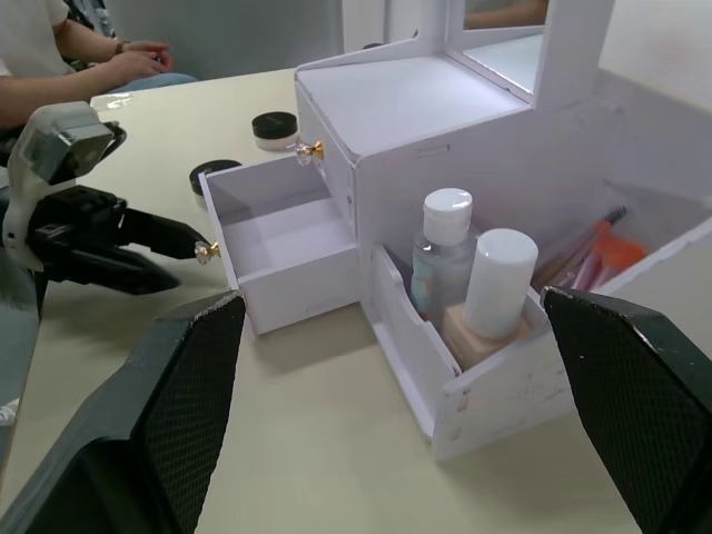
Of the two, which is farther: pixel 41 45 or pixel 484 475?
pixel 41 45

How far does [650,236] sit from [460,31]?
0.222 metres

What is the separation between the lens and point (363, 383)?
266 mm

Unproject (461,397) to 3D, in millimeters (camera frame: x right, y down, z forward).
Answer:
(45, 60, 193)

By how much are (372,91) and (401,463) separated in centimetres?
23.6

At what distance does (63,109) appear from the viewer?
0.267 meters

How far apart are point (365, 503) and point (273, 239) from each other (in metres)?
0.206

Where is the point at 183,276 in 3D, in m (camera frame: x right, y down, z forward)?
(-0.138, 0.012, 0.343)

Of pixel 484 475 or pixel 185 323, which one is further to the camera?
pixel 484 475

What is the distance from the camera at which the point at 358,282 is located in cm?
29.4

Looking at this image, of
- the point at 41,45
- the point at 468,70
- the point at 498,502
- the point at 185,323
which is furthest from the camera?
the point at 41,45

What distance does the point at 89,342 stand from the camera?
0.298m

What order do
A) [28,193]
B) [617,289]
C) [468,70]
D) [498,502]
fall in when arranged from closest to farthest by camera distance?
[617,289] → [498,502] → [28,193] → [468,70]

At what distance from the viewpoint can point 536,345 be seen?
0.608ft

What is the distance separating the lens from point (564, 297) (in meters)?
0.090

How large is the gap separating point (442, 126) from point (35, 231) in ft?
0.885

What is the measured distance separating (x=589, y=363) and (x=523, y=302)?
4.02 inches

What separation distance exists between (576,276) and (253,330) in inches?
8.25

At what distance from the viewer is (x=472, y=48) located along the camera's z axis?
0.373 m

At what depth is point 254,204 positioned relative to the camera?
0.378 metres

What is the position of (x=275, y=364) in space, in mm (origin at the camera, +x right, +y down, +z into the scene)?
(-53, 66, 279)

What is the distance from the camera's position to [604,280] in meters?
0.263

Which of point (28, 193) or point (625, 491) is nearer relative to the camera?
point (625, 491)
